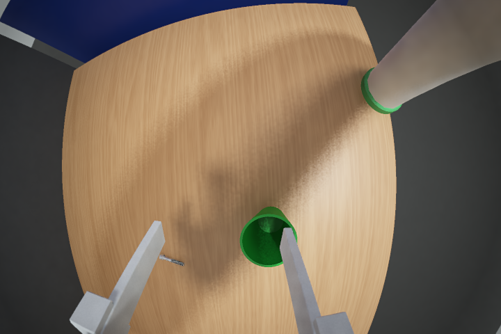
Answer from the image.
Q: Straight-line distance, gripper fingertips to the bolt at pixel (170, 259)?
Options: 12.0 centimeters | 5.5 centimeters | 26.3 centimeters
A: 26.3 centimeters
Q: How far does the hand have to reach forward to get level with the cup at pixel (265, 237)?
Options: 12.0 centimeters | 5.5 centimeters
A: 12.0 centimeters
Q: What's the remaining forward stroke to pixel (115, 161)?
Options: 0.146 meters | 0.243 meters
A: 0.243 meters
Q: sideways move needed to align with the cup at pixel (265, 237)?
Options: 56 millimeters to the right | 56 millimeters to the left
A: 56 millimeters to the right
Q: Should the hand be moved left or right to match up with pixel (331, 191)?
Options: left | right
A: right
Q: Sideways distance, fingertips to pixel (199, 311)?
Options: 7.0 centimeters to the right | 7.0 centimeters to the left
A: 7.0 centimeters to the left
